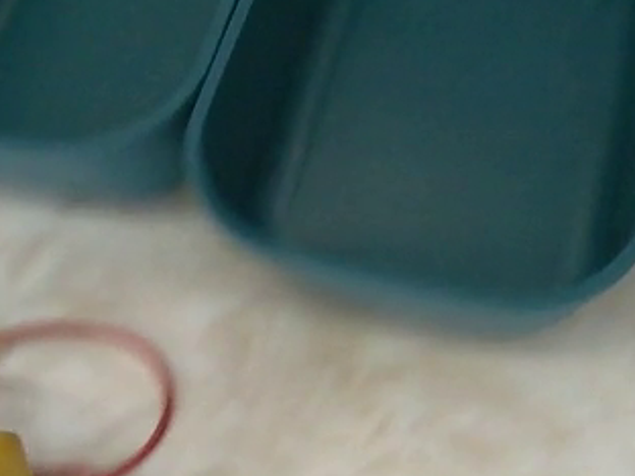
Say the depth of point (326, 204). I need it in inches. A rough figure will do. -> approx. 13 inches
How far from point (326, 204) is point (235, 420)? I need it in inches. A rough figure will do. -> approx. 4 inches
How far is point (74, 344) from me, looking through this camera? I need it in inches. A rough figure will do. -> approx. 13 inches
